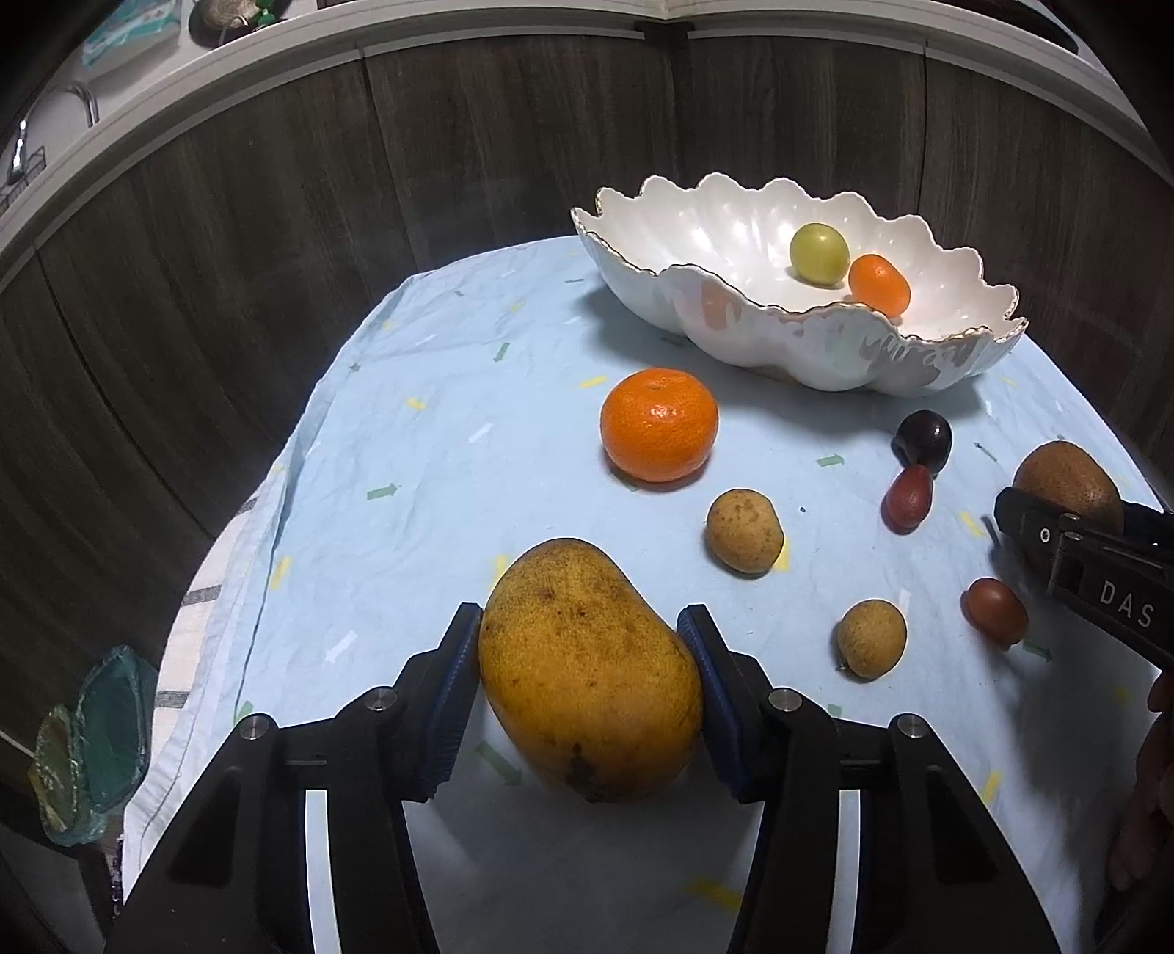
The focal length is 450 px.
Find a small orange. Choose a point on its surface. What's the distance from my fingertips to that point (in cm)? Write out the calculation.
Where the fingertips would meet: at (582, 618), depth ≈ 13.1 cm
Small orange: at (658, 419), depth ≈ 15.5 cm
Forward = object depth − fingertip depth = 15.5 − 13.1 = 2.4 cm
Right of the fingertips ≈ 2.7 cm
Down from the fingertips ≈ -6.3 cm
Distance = √(forward² + right² + down²) = √(2.4² + 2.7² + (-6.3)²) = 7.3 cm
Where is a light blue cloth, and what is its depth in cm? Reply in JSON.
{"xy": [467, 392], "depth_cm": 22.5}
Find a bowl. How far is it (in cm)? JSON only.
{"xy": [695, 289], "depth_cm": 15.7}
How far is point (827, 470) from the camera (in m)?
0.170
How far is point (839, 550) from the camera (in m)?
0.144
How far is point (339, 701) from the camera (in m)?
0.121
